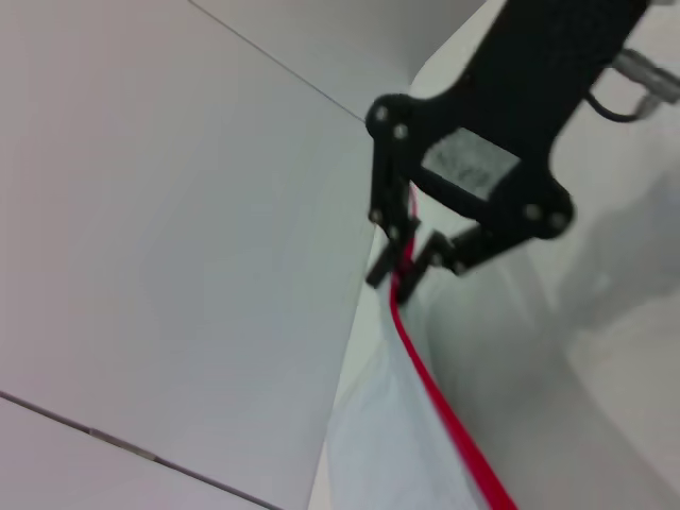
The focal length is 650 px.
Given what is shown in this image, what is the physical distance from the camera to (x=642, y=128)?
0.368 metres

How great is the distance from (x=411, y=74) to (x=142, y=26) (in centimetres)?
32.0

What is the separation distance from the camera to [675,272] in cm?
29.8

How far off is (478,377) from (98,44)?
442mm

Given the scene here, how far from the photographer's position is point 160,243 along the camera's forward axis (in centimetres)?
53.0

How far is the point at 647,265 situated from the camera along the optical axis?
1.032 ft

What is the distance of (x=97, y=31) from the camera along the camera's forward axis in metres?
0.589

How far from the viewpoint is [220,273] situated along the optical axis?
551mm

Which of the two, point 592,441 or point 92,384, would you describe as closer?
point 592,441

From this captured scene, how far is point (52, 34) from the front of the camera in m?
0.560

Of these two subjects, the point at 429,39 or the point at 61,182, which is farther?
the point at 429,39

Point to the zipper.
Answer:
(441,415)

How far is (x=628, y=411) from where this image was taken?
28.4 centimetres

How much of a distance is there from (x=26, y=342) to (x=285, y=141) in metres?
0.327

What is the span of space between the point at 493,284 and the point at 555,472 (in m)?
0.151

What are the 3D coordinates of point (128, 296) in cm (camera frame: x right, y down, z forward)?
(-15.6, 3.0, 49.5)

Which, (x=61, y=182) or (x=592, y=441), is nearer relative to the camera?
(x=592, y=441)

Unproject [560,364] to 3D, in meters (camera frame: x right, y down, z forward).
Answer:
(0.116, 0.055, 0.334)
